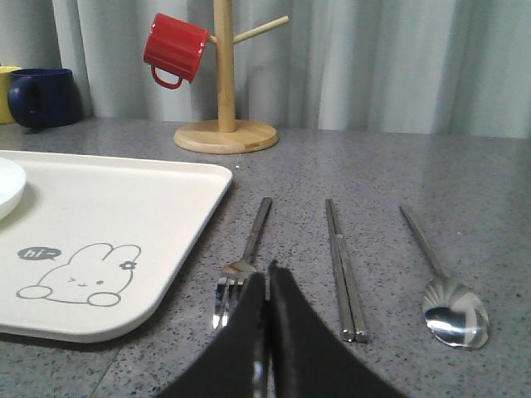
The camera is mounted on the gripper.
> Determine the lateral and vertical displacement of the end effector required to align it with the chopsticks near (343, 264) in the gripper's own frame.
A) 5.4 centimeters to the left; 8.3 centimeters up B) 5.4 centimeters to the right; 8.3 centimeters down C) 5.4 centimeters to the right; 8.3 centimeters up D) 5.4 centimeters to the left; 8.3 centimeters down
B
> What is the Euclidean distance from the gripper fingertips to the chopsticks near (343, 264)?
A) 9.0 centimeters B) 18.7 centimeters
B
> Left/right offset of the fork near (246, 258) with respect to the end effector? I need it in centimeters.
1.7 centimeters to the left
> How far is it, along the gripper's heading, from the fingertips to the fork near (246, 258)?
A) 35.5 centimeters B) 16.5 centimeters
B
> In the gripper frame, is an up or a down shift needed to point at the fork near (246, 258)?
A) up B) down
B
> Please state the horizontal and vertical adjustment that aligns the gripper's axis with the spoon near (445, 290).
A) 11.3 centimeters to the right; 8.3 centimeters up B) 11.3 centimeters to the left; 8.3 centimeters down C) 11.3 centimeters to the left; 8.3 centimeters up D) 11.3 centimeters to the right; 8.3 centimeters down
D
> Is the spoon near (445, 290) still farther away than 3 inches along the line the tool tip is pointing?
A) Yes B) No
A
